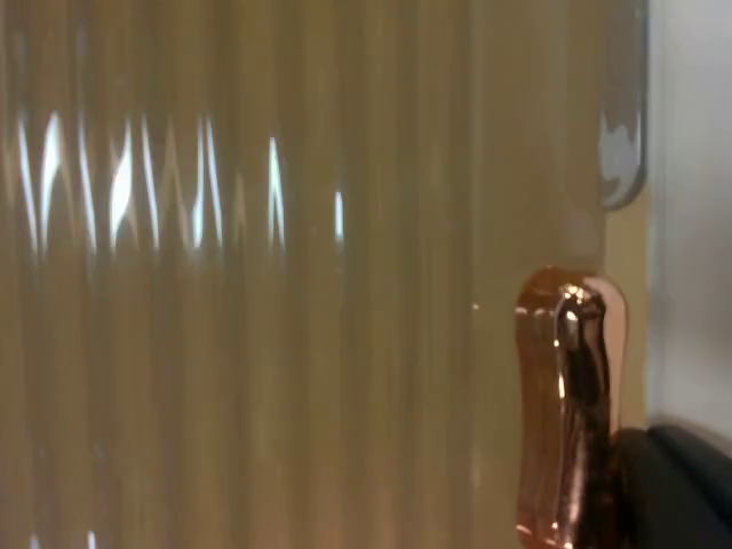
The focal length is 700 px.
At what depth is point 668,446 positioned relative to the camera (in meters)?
0.109

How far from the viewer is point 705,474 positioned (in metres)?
0.101

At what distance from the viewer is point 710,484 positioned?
0.322ft

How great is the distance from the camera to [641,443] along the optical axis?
11.0cm

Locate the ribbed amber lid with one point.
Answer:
[230, 287]
